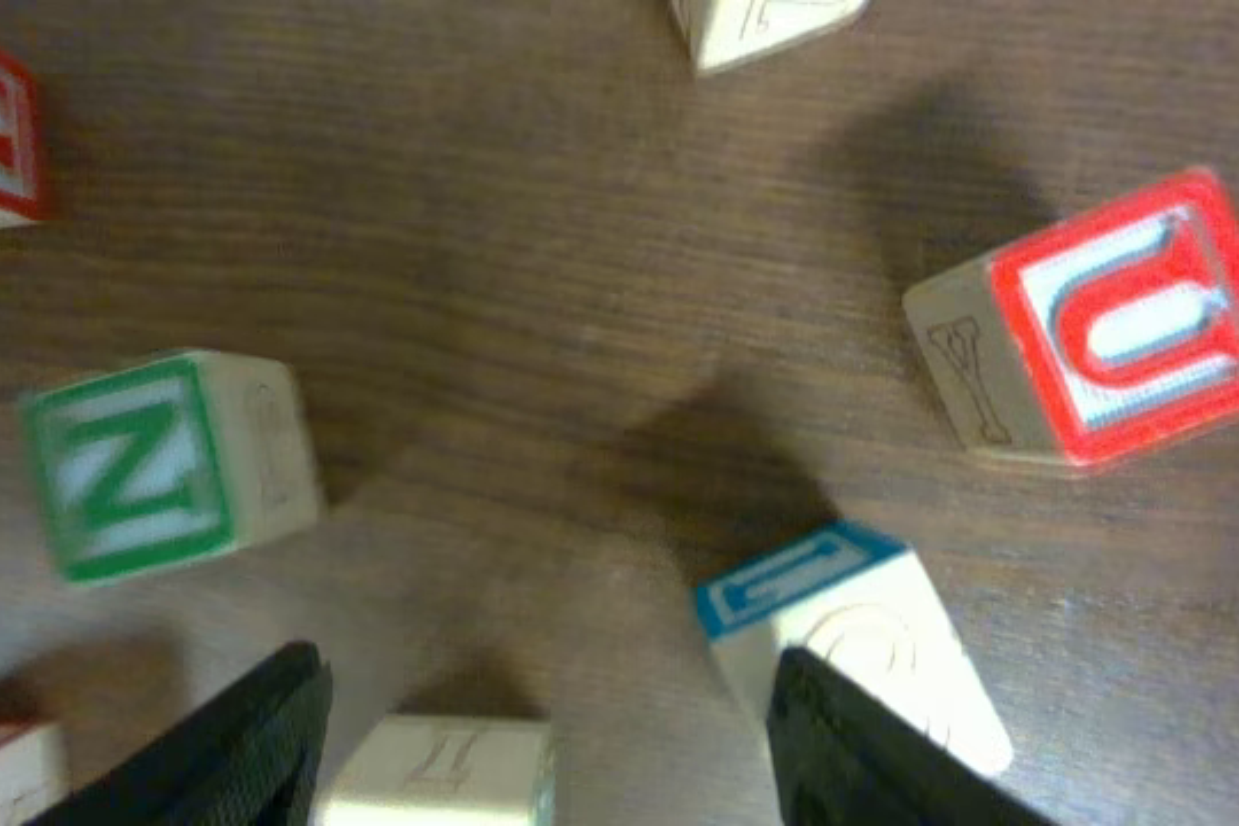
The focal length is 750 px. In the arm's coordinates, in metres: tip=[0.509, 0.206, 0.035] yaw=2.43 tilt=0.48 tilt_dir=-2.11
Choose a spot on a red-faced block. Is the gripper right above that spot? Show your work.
Red-faced block: pixel (1097, 333)
Going straight down, the gripper lands at: (565, 609)
Error right in the picture ≈ 0.074 m
Error up in the picture ≈ 0.045 m
Picture right, in the arm's axes = (cos(yaw), sin(yaw)) = (cos(2.43), sin(2.43)) = (-0.757, 0.653)
Picture up, in the arm's axes = (-sin(yaw), cos(yaw)) = (-0.653, -0.757)
Move = error right × picture right + error up × picture up = 0.074 × (-0.757, 0.653) + 0.045 × (-0.653, -0.757) = (-0.085, 0.014) m
New position = tip + move = (0.509, 0.206) + (-0.085, 0.014) = (0.424, 0.220) m
Distance to move = √((-0.085)² + 0.014²) = 0.086 m
Lined up (within 0.02 m)? 0.086 ≥ 0.02, so no
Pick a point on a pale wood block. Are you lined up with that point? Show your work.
Pale wood block: pixel (170, 439)
Going straight down, the gripper lands at: (565, 609)
Error right in the picture ≈ -0.057 m
Error up in the picture ≈ 0.031 m
Picture right, in the arm's axes = (cos(yaw), sin(yaw)) = (cos(2.43), sin(2.43)) = (-0.757, 0.653)
Picture up, in the arm's axes = (-sin(yaw), cos(yaw)) = (-0.653, -0.757)
Move = error right × picture right + error up × picture up = -0.057 × (-0.757, 0.653) + 0.031 × (-0.653, -0.757) = (0.023, -0.061) m
New position = tip + move = (0.509, 0.206) + (0.023, -0.061) = (0.532, 0.145) m
Distance to move = √(0.023² + (-0.061)²) = 0.065 m
Lined up (within 0.02 m)? 0.065 ≥ 0.02, so no
